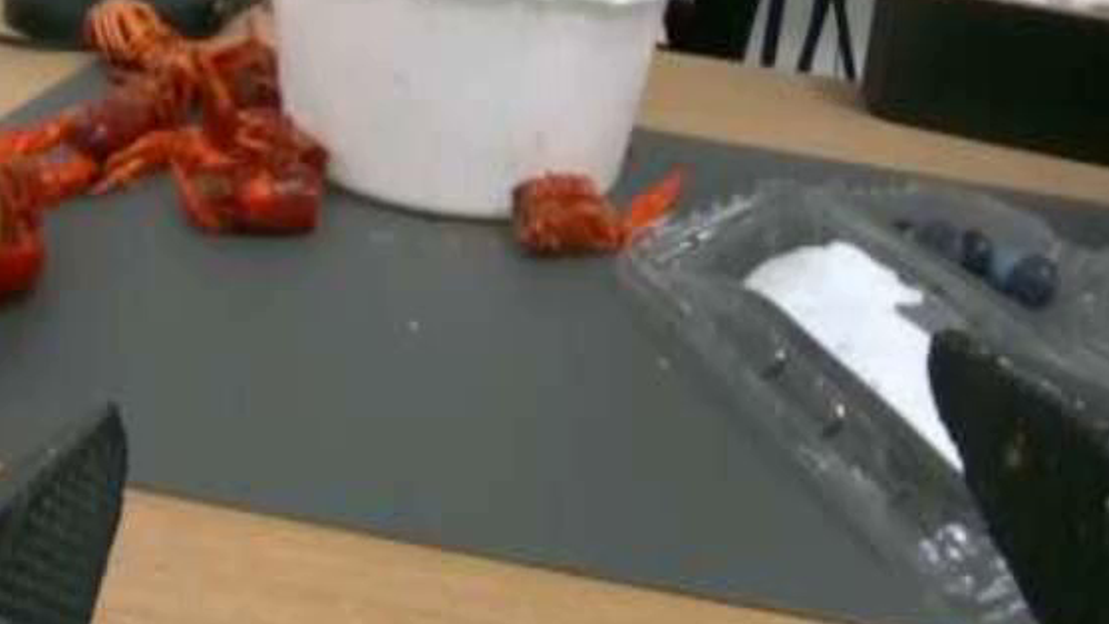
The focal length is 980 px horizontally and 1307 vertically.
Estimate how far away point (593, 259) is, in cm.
45.5
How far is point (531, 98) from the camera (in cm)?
44.7
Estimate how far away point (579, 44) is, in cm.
44.2
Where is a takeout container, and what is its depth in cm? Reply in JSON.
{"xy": [464, 44], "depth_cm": 43.3}
